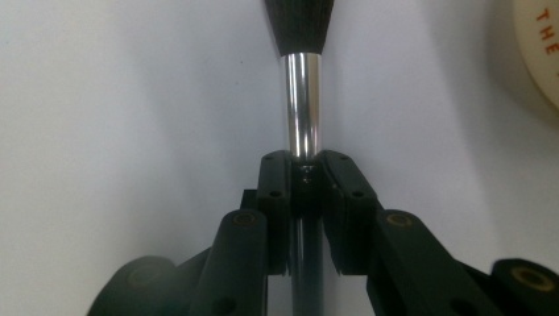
Operator: What depth would a depth sensor at the camera report for point x=323, y=217?
1) 6.3 inches 2) 3.4 inches
Robot: 2
Operator: How far off is point x=327, y=290 from the ferrule at x=303, y=99?
1) 7.7 inches 2) 3.0 inches 3) 4.8 inches
Robot: 2
Operator: Looking at this photo, what's the depth of the ferrule at x=303, y=99?
1) 1.4 inches 2) 2.1 inches 3) 3.3 inches
Robot: 3
Operator: Give the depth of point x=237, y=98 relative to the camera.
1) 2.1 inches 2) 1.0 inches 3) 4.3 inches
Robot: 3
